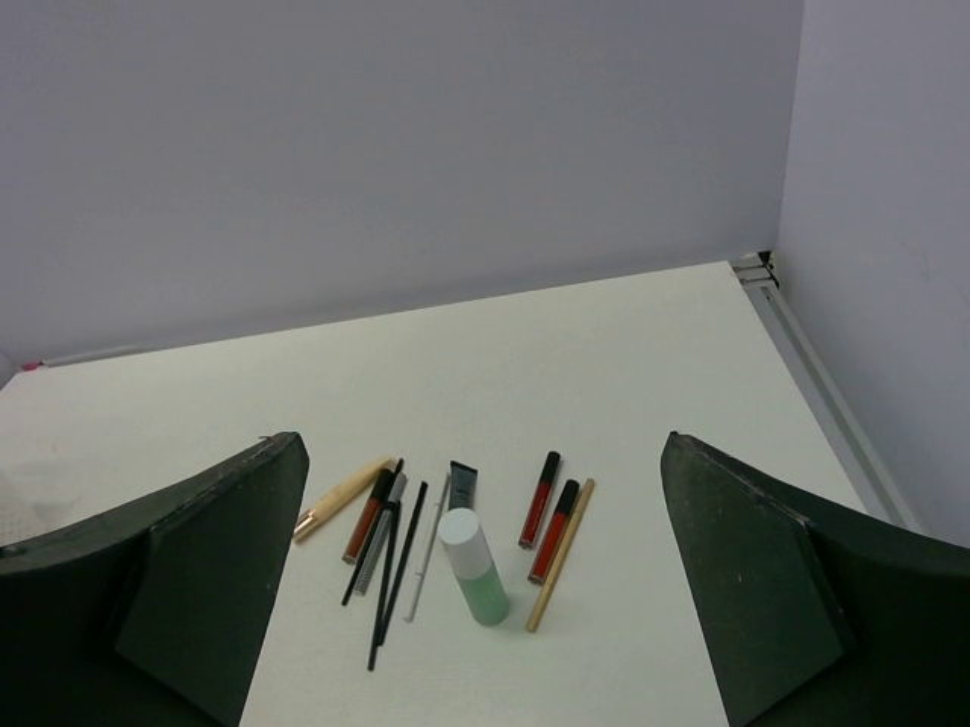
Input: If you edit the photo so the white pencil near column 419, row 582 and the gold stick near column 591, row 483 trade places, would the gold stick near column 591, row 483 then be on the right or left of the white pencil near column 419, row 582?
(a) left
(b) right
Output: a
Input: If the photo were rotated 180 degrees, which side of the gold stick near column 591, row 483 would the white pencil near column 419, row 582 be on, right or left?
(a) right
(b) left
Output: a
